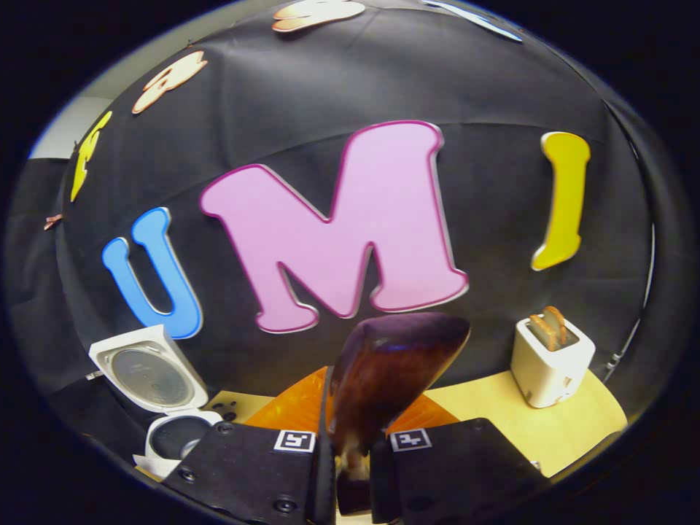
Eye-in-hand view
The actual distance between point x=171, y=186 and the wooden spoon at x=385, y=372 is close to 414 mm.
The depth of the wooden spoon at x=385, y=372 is 58 mm.
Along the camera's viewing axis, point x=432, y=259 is 314 mm out.
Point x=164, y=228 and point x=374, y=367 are 421 mm apart.
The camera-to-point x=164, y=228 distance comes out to 306 mm.
